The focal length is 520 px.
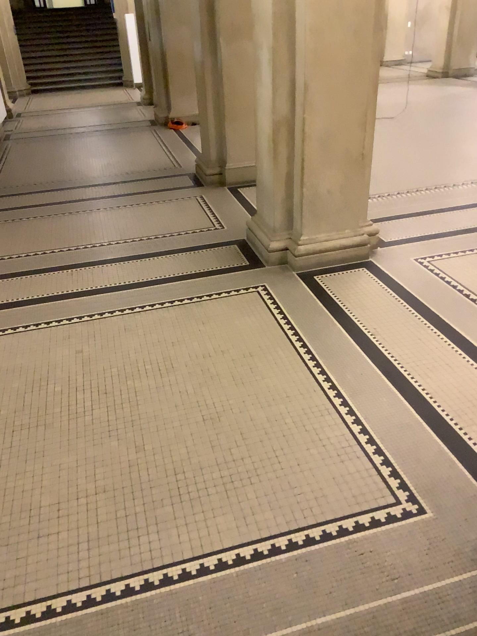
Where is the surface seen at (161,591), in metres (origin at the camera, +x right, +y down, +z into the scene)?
(-0.31, 1.14, 2.14)

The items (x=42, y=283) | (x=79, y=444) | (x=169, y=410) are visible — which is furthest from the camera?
(x=42, y=283)

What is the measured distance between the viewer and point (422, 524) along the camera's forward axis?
2.37 metres

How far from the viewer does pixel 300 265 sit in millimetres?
4688

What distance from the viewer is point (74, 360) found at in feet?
12.0

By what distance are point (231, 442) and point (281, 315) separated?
4.56 ft

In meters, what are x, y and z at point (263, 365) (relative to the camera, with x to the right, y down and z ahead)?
(0.17, 0.36, 3.50)

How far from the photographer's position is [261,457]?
9.12ft

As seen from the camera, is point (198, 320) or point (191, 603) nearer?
point (191, 603)

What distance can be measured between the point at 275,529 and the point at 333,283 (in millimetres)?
2484

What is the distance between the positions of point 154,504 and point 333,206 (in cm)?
299

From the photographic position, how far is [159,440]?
292 cm

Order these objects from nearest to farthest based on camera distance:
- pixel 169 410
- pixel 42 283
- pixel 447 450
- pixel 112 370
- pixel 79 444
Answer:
1. pixel 447 450
2. pixel 79 444
3. pixel 169 410
4. pixel 112 370
5. pixel 42 283

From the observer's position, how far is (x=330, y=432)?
2912 mm

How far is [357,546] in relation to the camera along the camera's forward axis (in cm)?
228

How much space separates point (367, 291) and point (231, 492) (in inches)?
90.4

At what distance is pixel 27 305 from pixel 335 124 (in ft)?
9.61

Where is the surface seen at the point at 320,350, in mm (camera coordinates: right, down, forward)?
(571, 269, 3605)

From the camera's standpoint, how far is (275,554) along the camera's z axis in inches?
89.6

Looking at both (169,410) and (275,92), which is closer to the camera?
(169,410)

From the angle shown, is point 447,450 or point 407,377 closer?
point 447,450

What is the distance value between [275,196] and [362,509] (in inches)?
115

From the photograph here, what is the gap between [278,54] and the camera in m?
4.03
